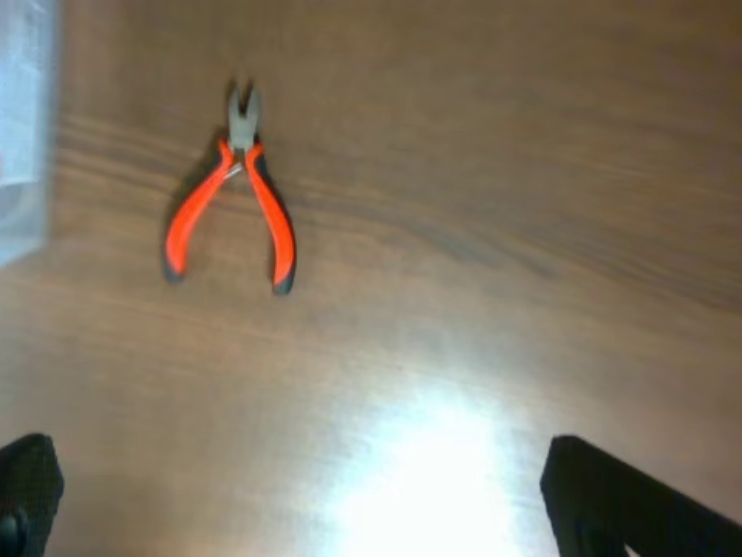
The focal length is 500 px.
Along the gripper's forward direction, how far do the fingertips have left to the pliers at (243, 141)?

Around 192 millimeters to go.

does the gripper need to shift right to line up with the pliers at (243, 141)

nope

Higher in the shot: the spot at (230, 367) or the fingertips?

In the shot, the spot at (230, 367) appears higher than the fingertips.

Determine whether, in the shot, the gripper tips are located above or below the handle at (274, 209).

The gripper tips appear below the handle at (274, 209) in the shot.

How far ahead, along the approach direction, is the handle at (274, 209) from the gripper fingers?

Approx. 184 millimeters.

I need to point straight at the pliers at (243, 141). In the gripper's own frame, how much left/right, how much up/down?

You'd move 30 millimeters to the left and 27 millimeters up.

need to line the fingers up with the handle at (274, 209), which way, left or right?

I'd say left.

